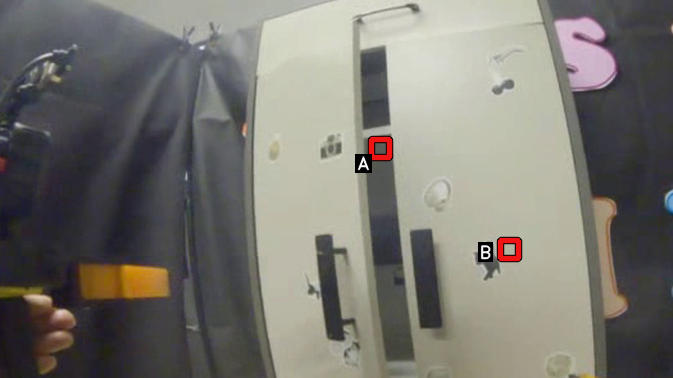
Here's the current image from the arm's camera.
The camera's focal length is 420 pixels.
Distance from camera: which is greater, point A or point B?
point A
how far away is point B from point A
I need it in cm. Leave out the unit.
29.7
